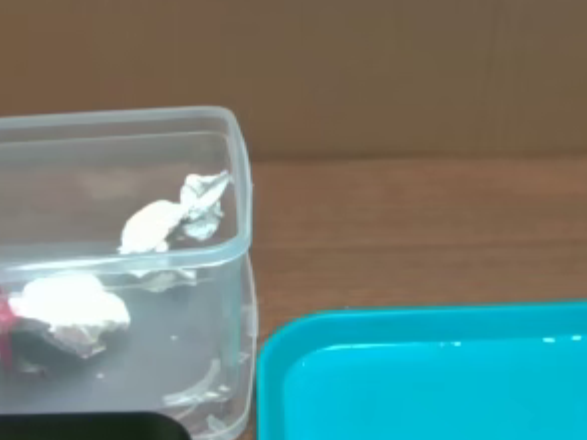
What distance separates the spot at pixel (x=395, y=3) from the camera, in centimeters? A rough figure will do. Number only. 55
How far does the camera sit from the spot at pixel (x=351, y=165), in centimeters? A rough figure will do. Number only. 61
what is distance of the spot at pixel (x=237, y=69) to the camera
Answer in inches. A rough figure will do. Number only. 23
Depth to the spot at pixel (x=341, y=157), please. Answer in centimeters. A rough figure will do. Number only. 62
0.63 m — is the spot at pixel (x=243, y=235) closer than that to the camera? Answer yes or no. Yes.
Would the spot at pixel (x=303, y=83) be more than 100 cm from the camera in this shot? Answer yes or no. No.
